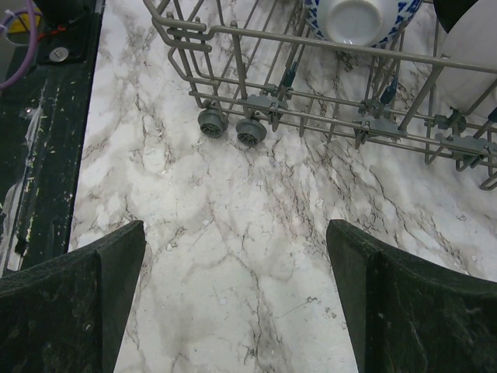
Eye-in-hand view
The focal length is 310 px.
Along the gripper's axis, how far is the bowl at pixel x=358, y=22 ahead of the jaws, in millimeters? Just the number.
197
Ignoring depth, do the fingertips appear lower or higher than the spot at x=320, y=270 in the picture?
higher
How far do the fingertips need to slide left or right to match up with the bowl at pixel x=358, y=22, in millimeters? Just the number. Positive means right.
105
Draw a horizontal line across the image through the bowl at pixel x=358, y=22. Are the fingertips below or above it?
below
